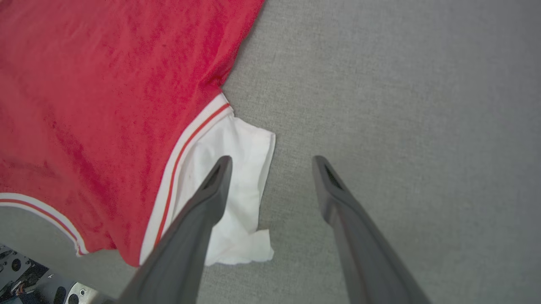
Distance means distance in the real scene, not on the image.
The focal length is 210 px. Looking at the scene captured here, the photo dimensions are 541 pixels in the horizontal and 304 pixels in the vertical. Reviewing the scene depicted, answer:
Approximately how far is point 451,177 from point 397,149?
0.05 metres

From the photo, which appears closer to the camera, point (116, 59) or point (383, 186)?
point (383, 186)

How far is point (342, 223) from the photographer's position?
75mm

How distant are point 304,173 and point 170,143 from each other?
120mm

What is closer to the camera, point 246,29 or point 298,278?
point 298,278

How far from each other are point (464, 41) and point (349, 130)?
0.511 feet

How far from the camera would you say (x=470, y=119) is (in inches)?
7.04

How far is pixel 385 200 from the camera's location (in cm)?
16.9

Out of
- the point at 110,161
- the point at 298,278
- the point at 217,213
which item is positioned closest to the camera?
the point at 217,213

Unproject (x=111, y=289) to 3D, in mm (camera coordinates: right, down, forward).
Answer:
(-139, 123, 173)

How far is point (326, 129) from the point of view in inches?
7.07

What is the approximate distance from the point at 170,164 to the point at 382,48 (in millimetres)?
221

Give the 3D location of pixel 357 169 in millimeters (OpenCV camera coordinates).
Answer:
(74, 16, 174)

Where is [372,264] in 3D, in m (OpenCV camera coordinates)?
(0.031, 0.035, 0.061)

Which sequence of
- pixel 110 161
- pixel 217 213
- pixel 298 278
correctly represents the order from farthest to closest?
pixel 110 161 > pixel 298 278 > pixel 217 213

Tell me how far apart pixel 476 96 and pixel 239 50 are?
225mm

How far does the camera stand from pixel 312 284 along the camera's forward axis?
0.16m

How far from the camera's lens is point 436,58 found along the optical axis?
7.46 inches

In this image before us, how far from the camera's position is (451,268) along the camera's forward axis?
0.524 ft

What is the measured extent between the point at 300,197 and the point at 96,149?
192mm

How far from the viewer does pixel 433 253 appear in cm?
16.2

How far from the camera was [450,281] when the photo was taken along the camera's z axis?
0.519ft
